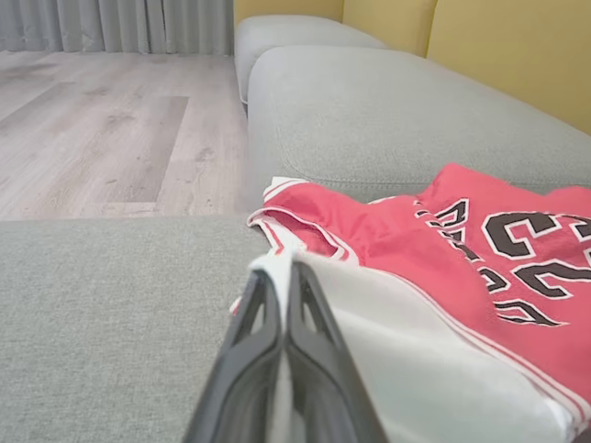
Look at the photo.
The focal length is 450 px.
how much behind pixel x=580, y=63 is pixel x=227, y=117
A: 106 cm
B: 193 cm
A: 106 cm

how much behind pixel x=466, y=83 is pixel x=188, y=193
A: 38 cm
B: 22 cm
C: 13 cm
B: 22 cm

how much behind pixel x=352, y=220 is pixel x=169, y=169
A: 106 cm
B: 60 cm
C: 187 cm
A: 106 cm

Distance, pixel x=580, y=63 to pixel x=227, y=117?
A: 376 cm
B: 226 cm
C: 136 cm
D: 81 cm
C: 136 cm

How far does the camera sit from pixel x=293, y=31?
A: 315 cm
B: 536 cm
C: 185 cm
C: 185 cm

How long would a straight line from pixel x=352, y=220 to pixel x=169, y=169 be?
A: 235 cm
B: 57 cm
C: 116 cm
C: 116 cm

